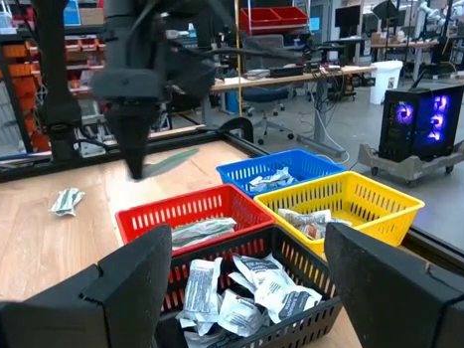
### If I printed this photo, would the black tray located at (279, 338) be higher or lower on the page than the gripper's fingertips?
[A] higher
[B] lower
B

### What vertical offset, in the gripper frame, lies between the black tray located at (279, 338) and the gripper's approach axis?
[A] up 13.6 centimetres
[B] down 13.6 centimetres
B

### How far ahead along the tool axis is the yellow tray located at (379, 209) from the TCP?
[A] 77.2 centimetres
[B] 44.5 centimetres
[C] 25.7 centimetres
C

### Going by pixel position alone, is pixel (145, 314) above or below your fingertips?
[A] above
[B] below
B

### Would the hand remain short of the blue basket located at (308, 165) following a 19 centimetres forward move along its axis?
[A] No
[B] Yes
B

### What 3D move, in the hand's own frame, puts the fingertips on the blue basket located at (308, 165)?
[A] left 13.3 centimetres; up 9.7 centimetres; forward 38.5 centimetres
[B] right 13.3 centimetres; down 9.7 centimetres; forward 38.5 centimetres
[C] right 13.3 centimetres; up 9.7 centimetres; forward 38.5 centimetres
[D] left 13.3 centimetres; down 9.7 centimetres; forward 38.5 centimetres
B

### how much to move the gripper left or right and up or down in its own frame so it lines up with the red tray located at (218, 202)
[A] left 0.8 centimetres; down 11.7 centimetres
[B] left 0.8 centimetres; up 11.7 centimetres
A

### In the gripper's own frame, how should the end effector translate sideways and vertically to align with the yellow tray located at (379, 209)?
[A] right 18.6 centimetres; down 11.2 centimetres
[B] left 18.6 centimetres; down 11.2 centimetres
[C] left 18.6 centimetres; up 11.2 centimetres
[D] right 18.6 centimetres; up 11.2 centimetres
A

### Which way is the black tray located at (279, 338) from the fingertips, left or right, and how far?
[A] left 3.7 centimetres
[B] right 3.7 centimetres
B

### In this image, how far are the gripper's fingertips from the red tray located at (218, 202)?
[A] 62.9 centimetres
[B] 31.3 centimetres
B

